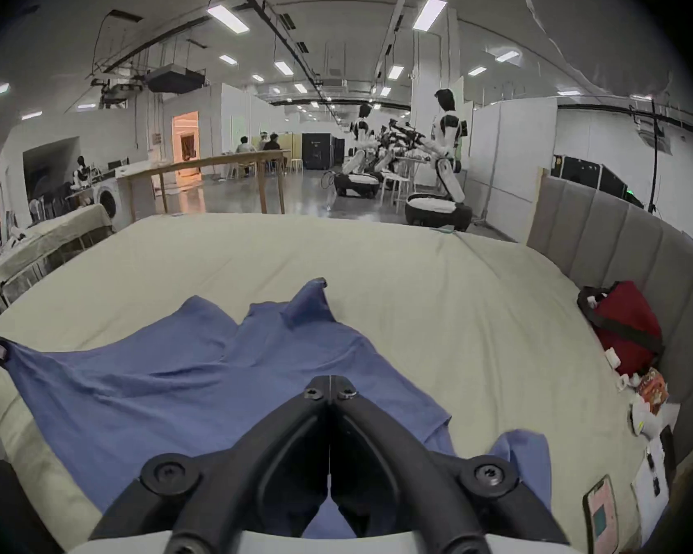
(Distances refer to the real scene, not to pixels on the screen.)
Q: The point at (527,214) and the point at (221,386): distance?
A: 2.93 meters
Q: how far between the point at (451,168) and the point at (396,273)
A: 2.11 meters
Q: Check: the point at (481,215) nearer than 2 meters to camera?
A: no
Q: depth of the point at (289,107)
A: 6.56 meters
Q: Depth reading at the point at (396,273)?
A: 0.56 meters
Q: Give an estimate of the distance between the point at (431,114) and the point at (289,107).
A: 4.95 meters
